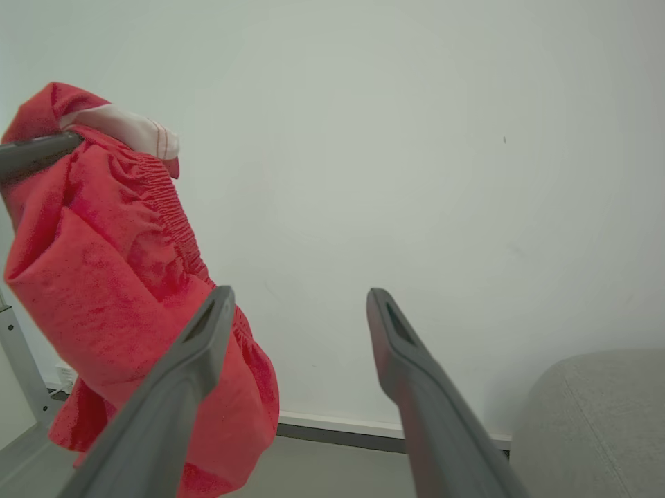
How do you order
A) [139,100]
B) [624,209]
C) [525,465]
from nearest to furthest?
[525,465], [624,209], [139,100]

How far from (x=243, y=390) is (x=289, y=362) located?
52.0 centimetres

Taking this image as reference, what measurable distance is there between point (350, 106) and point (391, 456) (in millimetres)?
667

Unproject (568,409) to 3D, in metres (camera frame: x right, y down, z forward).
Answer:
(0.254, 0.173, 0.365)

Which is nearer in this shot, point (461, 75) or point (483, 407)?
point (461, 75)

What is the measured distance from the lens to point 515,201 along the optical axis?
1.700 feet

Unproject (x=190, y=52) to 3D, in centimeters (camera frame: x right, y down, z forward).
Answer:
(-23.7, -32.8, 56.6)

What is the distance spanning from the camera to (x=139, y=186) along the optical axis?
193 mm

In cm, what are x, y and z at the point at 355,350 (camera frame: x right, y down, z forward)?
(4.2, 19.6, 64.7)

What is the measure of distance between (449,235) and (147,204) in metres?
0.463

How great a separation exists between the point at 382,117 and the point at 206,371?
1.692 feet

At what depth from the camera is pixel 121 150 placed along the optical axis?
19.2cm

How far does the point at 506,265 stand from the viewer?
21.42 inches

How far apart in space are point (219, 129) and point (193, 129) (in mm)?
53

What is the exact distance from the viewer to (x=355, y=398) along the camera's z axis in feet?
2.222

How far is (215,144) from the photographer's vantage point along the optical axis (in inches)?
23.61

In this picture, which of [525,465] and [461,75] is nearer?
[525,465]

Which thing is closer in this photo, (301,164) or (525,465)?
(525,465)

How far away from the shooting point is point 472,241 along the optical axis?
1.792 feet

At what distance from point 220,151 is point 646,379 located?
657 mm

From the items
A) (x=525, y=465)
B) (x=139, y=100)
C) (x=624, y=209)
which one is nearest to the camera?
(x=525, y=465)

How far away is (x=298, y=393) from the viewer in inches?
27.87

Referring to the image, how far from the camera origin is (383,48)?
50.7 centimetres
